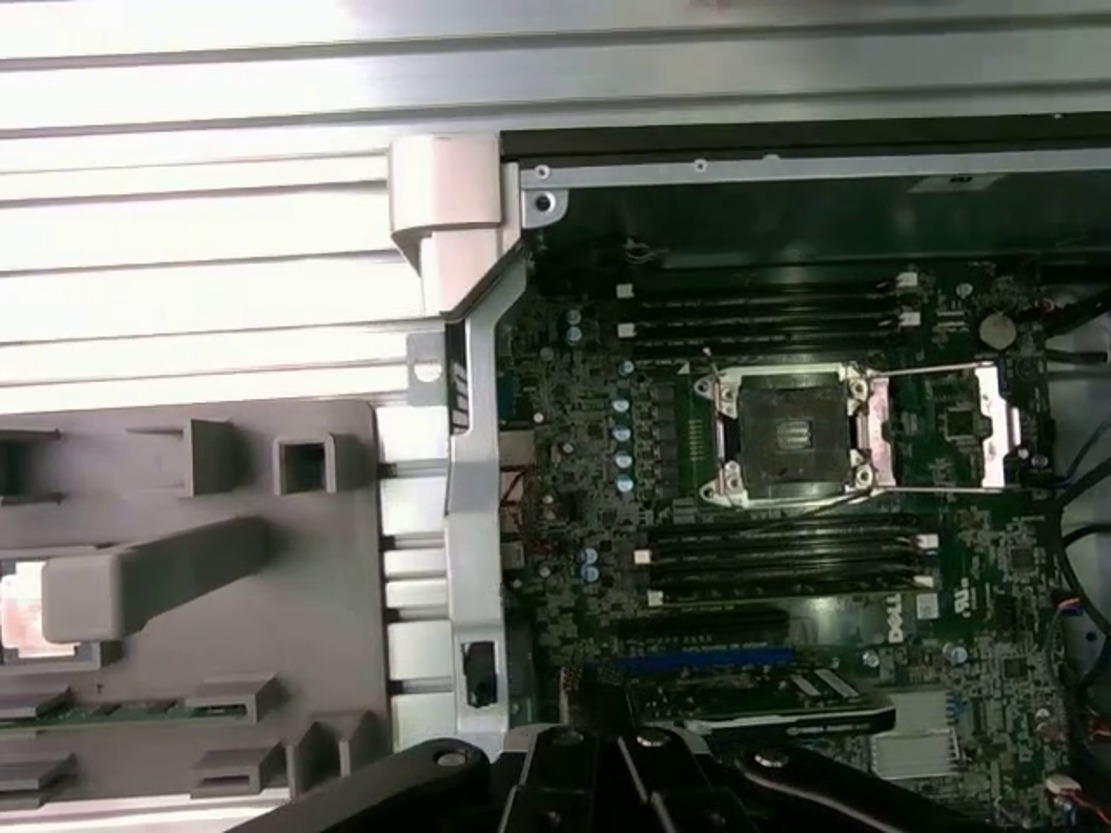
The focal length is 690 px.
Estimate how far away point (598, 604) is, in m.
0.36
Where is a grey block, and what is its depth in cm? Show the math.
Location: (226, 771)
Endpoints: (233, 748), (238, 796)
Apparent size = √((238 − 233)² + (796 − 748)²) = 48 px
Actual size ≈ 2.4 cm
Distance = focal length × actual size / apparent size = 690 × 2.4 / 48 = 34.5 cm
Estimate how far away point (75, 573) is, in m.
0.23
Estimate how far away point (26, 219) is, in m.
0.38
